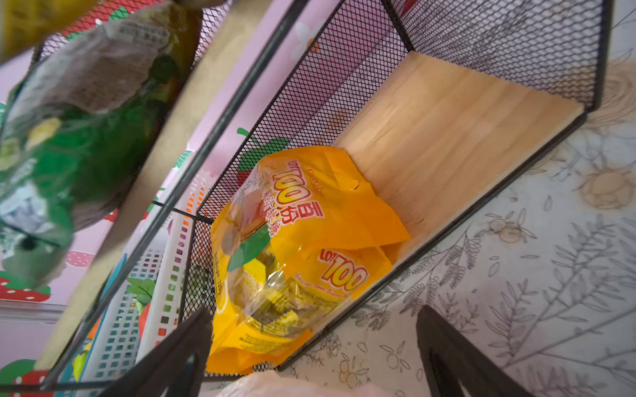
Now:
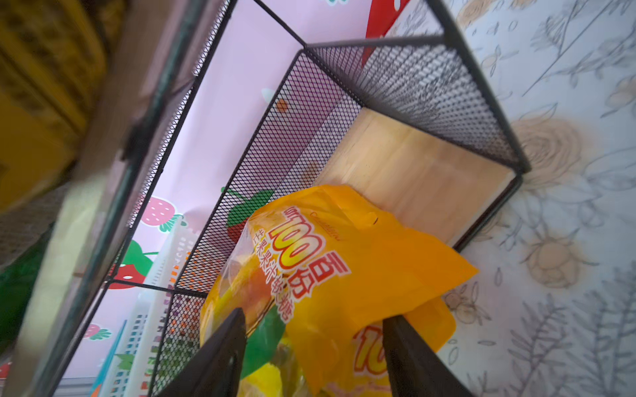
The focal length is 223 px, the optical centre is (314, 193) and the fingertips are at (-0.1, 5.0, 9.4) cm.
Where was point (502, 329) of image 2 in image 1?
[547, 245]
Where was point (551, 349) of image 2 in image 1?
[595, 257]
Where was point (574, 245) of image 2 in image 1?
[631, 173]
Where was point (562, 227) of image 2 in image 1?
[622, 158]
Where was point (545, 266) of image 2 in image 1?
[598, 192]
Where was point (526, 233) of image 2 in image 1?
[582, 165]
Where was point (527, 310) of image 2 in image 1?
[575, 228]
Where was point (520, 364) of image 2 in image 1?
[562, 271]
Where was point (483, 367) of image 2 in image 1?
[524, 275]
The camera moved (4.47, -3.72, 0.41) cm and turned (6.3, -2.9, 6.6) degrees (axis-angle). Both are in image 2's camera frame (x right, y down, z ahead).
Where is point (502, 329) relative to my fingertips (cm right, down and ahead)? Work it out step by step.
Same point in image 1: (547, 245)
Lens distortion: small
Corrected for the turn = (547, 245) rotated by (-6.3, 2.9, -6.6) degrees = (585, 245)
Parallax in y = 245 - 329 = -84 px
Pixels from centre = 245 - 193 = 52 px
Depth = (focal length * move down - pixels from centre * move ahead) / parallax = (223 * (-3.72) - 52 * 0.41) / (-84) = (-829.56 - 21.32) / (-84) = -850.88 / (-84) = 10.1 cm
Right of the camera ~ 8.6 cm
Down from the camera ~ 5.8 cm
Offset = (right, down, depth) - fingertips = (8.6, 5.8, 10.1) - (-0.1, 5.0, 9.4) = (8.7, 0.8, 0.7) cm
Between the fingers? no
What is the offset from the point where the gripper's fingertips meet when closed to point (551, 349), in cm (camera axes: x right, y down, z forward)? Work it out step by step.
Same point in image 1: (595, 257)
Lens distortion: small
Corrected for the turn = (595, 257) rotated by (-6.3, 2.9, -6.6) degrees = (644, 253)
Parallax in y = 253 - 349 = -96 px
Pixels from centre = 253 - 193 = 60 px
Depth = (focal length * move down - pixels from centre * move ahead) / parallax = (223 * (-3.72) - 60 * 0.41) / (-96) = (-829.56 - 24.6) / (-96) = -854.16 / (-96) = 8.9 cm
Right of the camera ~ 9.5 cm
Down from the camera ~ 5.9 cm
Offset = (right, down, depth) - fingertips = (9.5, 5.9, 8.9) - (-0.1, 5.0, 9.4) = (9.6, 0.9, -0.5) cm
Between the fingers? no
